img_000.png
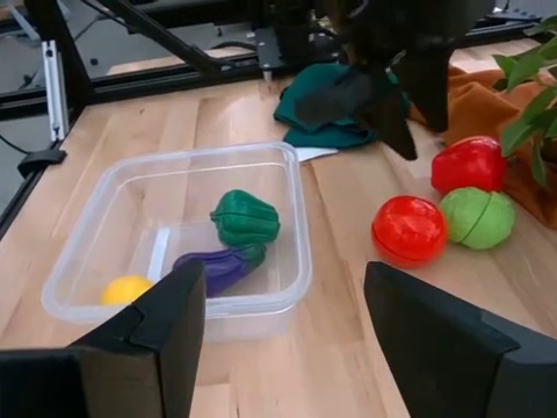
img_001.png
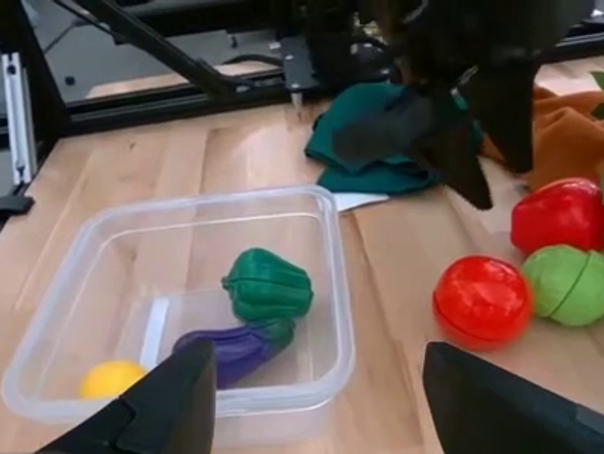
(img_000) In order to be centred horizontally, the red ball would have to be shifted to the left.
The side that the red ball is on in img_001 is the right.
